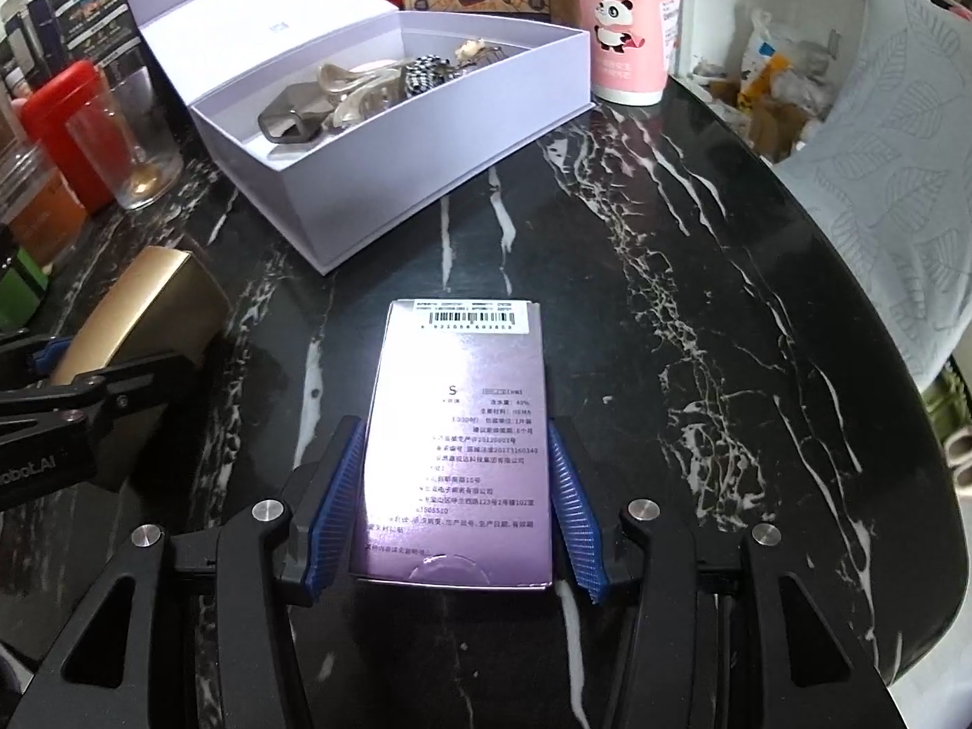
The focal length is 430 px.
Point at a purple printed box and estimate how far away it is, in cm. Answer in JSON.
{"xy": [455, 508], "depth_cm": 9.9}
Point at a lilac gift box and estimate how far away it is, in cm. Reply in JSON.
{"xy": [240, 20], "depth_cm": 31.7}
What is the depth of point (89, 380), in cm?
10.1
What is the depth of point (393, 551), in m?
0.093
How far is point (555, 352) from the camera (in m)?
0.155
